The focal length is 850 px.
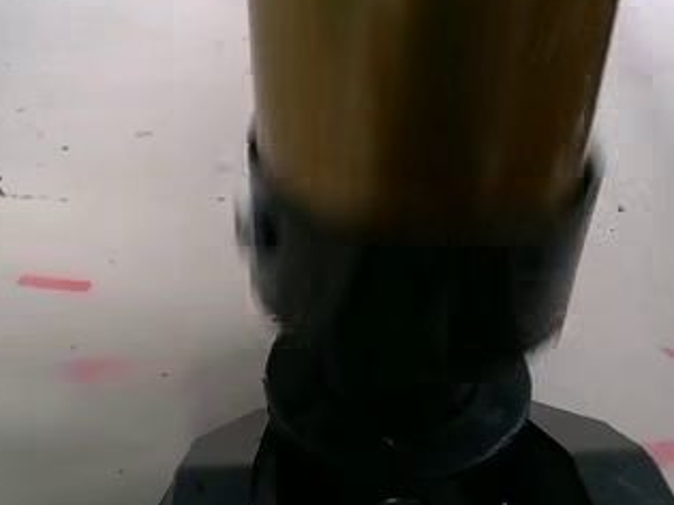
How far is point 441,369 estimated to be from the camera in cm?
7.2

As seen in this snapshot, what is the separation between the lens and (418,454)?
7.8cm

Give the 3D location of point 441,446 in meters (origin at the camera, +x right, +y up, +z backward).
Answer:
(0.010, -0.018, -0.078)

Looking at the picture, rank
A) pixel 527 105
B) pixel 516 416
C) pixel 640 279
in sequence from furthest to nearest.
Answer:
pixel 640 279 → pixel 516 416 → pixel 527 105

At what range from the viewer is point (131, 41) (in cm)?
17.3

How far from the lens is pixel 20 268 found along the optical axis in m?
0.12

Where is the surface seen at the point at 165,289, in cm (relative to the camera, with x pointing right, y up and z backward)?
(-2.5, -0.6, -12.0)

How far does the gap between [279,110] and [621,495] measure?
0.04m

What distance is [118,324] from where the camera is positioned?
0.375 feet

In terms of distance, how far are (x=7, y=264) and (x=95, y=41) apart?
0.217 feet

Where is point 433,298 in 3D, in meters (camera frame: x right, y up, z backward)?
(0.008, -0.004, -0.067)

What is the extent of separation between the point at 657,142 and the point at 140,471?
12.1 cm

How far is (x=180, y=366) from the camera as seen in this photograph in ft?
0.36

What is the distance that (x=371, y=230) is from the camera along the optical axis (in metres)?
0.06

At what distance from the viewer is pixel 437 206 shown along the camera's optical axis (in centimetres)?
6.2

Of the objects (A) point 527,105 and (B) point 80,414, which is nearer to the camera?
(A) point 527,105

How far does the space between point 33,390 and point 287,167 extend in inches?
2.27

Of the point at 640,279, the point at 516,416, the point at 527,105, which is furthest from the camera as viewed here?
the point at 640,279

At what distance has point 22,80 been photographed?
160 millimetres

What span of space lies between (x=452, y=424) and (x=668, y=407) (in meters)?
0.05

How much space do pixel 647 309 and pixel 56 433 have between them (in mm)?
88

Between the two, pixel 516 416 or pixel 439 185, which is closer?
pixel 439 185

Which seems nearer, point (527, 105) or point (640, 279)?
point (527, 105)
